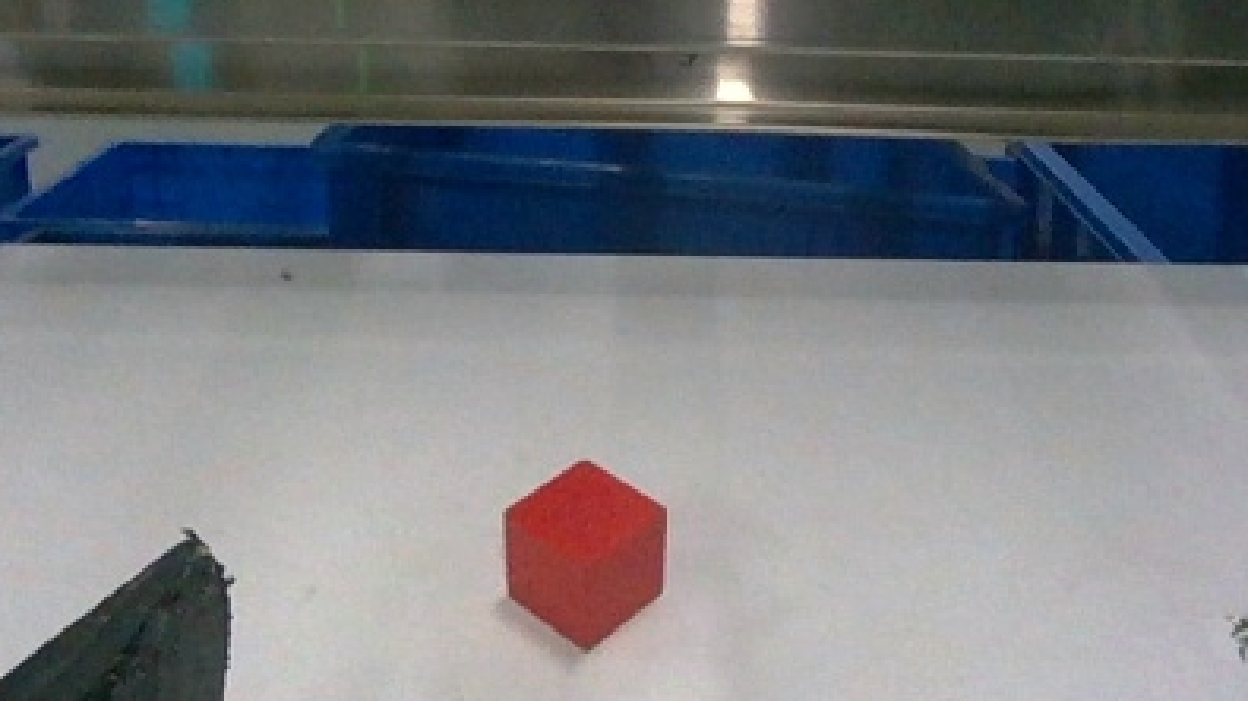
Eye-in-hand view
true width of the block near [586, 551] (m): 0.052
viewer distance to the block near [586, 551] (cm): 36.2
